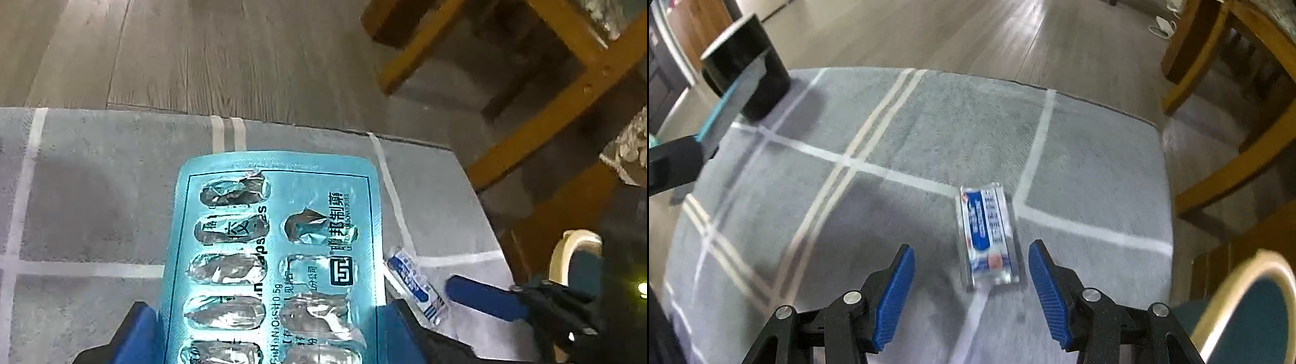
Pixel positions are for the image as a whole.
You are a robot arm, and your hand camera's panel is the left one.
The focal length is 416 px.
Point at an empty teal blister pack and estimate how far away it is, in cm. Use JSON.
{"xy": [269, 300], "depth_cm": 11.5}
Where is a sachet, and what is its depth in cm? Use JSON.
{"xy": [417, 293], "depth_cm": 24.8}
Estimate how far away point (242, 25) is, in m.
0.78
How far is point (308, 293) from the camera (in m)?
0.12
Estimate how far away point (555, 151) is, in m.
1.11
